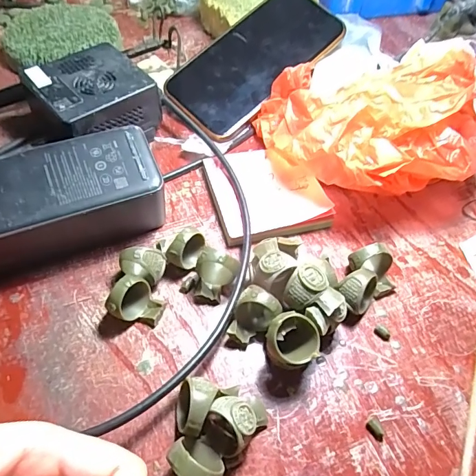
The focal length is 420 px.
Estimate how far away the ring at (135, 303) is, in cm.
23.8
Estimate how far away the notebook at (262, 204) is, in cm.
30.4
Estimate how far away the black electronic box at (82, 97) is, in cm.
32.4
